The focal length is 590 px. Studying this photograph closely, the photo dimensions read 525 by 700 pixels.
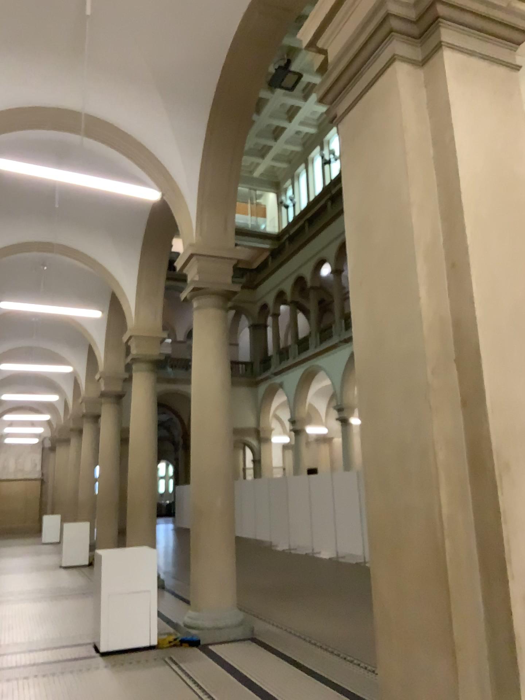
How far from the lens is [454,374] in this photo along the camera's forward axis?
9.34ft

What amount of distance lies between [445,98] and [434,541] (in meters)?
2.29

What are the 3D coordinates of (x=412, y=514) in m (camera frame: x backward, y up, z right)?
(-2.91, -0.82, 0.74)

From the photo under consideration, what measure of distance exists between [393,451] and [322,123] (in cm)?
227

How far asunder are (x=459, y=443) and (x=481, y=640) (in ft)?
2.79

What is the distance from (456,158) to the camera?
3.09m

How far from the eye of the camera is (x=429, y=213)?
311 cm

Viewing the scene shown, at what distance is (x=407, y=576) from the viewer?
2898mm

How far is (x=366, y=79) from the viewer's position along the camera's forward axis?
11.6 feet

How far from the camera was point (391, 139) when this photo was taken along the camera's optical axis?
3260 mm

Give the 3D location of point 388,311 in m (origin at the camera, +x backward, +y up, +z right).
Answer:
(-3.18, 0.20, 0.67)

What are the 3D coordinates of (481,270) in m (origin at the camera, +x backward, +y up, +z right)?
(-2.92, 0.38, 1.08)

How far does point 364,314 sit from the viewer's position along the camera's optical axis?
3.38 meters

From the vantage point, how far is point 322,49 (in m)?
3.95

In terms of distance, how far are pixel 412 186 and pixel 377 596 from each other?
2158 mm

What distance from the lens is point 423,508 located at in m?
2.84
